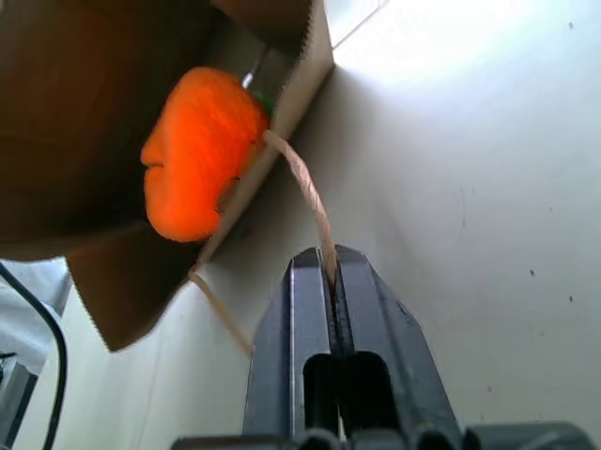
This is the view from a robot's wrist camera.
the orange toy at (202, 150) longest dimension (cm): 8.8
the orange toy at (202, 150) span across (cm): 5.3
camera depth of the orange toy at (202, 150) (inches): 7.1
